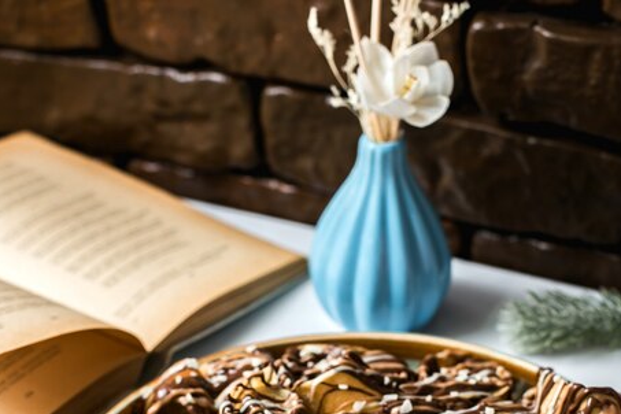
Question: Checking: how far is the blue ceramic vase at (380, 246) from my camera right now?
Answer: I'd say 93.9 centimetres.

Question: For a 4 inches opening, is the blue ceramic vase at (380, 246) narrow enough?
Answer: Yes.

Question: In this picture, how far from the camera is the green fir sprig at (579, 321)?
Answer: I'd estimate 95.4 centimetres.

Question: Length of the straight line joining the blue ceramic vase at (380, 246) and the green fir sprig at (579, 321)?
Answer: It's about 11.7 centimetres.

